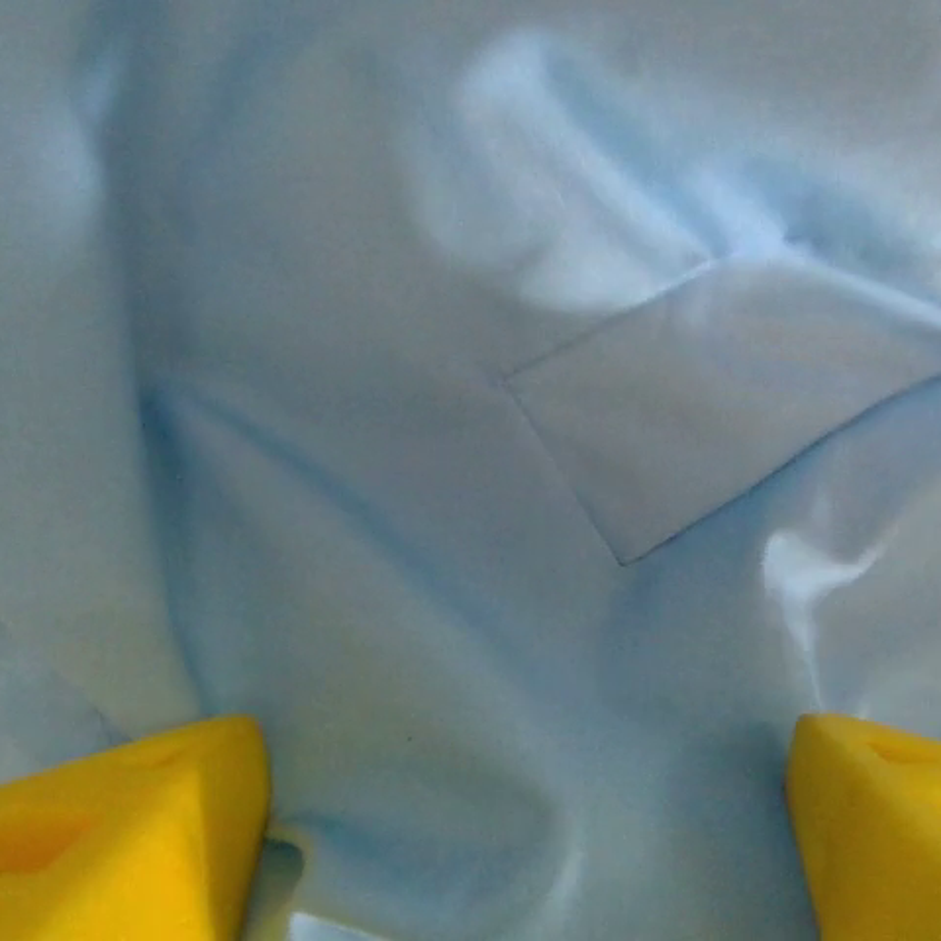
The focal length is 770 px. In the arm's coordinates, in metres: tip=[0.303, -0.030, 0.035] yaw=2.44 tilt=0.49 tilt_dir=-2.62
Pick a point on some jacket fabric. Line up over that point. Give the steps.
Jacket fabric: at (534, 647)
Spot straight below the gripper: (522, 746)
Error right in the picture ≈ 0.002 m
Error up in the picture ≈ 0.012 m
Picture right, in the arm's axes = (cos(yaw), sin(yaw)) = (cos(2.44), sin(2.44)) = (-0.764, 0.645)
Picture up, in the arm's axes = (-sin(yaw), cos(yaw)) = (-0.645, -0.764)
Move = error right × picture right + error up × picture up = 0.002 × (-0.764, 0.645) + 0.012 × (-0.645, -0.764) = (-0.009, -0.008) m
New position = tip + move = (0.303, -0.030) + (-0.009, -0.008) = (0.294, -0.038) m
Length of the move = √((-0.009)² + (-0.008)²) = 0.012 m
Lined up already (within 0.02 m)? 0.012 < 0.02, so yes
